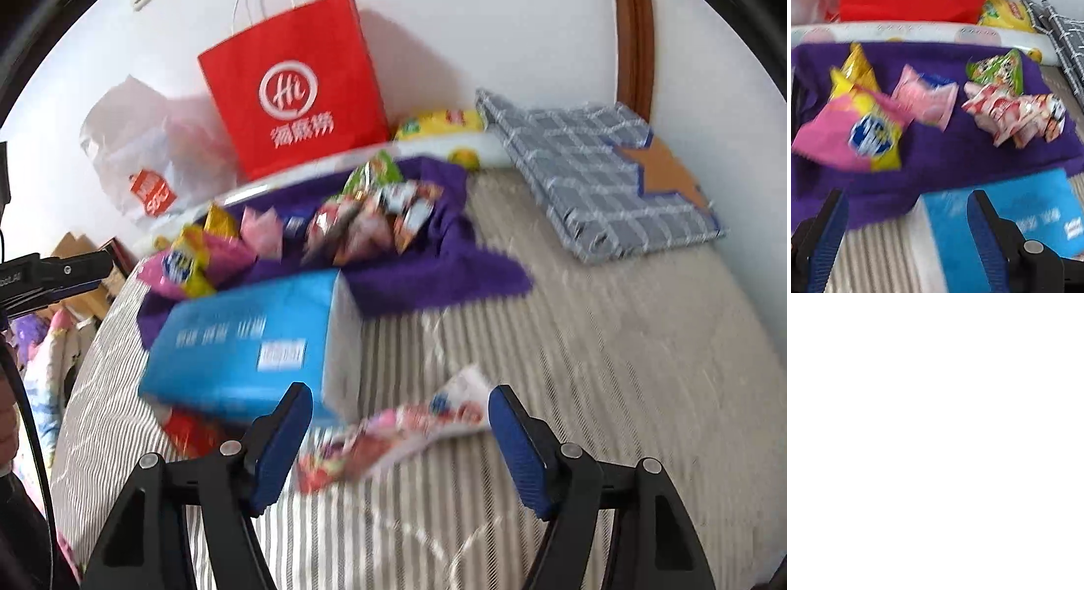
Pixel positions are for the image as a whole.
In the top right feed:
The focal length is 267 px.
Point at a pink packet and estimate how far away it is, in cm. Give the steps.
Position in the image: (924, 99)
Edge pixels: (896, 87), (953, 108)
Apparent size = √((953 − 896)² + (108 − 87)²) = 61 px
Real size ≈ 6.7 cm
Distance = focal length × real size ÷ apparent size = 267 × 6.7 ÷ 61 = 29.3 cm
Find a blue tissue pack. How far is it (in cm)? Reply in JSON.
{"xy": [1036, 201], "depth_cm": 20.0}
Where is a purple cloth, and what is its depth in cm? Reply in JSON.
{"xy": [934, 173], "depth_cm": 26.3}
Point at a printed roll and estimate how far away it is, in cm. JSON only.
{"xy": [868, 34], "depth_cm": 32.4}
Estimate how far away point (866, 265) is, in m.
0.204
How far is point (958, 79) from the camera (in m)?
0.355
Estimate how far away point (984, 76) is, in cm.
32.9
